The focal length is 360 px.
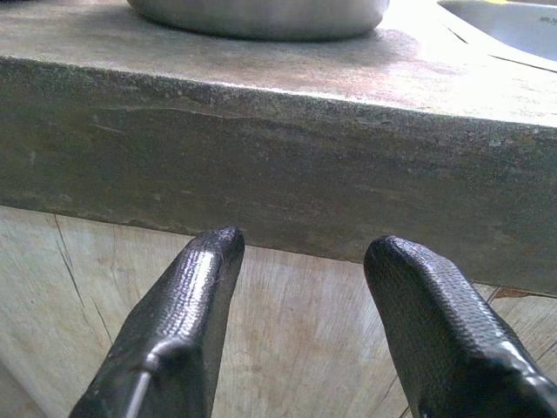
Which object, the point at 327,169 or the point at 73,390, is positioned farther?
the point at 73,390

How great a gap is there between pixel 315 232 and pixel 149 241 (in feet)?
0.348

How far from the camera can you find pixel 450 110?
126 millimetres

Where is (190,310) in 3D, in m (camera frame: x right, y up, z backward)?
(-0.016, -0.019, -0.063)

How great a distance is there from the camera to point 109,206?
0.562ft

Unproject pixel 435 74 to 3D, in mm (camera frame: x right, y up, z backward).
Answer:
(70, 60, -161)

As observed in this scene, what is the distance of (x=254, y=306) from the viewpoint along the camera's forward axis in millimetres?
237

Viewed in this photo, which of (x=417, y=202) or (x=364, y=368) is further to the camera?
(x=364, y=368)

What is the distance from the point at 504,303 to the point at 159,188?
0.646 feet

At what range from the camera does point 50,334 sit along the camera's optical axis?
0.309 m

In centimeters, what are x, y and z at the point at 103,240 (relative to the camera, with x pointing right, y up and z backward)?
(-11.1, -2.2, -21.7)

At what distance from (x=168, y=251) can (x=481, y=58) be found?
21.0 cm

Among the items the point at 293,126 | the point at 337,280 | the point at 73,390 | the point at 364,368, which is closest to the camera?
the point at 293,126

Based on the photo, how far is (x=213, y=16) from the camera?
175 mm

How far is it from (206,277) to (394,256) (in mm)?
47

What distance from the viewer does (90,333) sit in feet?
0.972

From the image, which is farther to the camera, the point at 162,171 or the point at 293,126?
the point at 162,171

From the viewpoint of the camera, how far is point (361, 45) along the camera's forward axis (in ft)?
0.644

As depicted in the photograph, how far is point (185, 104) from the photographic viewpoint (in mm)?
132

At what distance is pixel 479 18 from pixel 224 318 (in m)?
0.620

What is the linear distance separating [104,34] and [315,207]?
0.439 ft

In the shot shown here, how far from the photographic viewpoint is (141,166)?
0.501 ft

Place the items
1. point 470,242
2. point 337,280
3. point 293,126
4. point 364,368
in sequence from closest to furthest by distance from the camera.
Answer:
point 293,126
point 470,242
point 337,280
point 364,368
